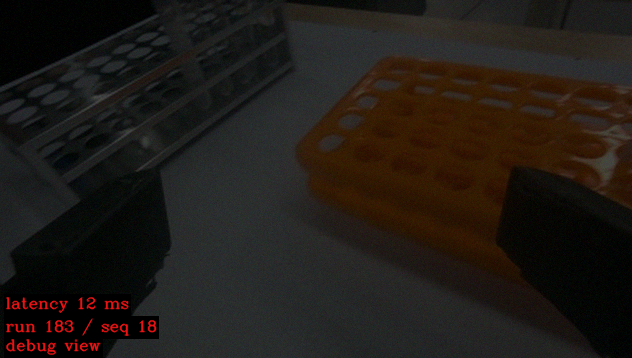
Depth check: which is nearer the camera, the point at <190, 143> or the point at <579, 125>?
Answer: Looks like the point at <579, 125>.
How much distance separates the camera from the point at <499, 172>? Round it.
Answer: Roughly 6 inches.
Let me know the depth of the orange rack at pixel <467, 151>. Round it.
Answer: About 7 inches from the camera.
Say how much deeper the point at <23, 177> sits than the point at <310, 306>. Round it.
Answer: About 5 inches further away.
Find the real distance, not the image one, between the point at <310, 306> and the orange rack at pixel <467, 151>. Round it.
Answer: 4 inches or so.
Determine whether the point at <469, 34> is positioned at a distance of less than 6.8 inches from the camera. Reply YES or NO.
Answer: NO.
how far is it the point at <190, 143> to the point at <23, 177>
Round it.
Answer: About 6 inches apart.
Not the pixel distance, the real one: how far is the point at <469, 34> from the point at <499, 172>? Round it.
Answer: approx 13 inches
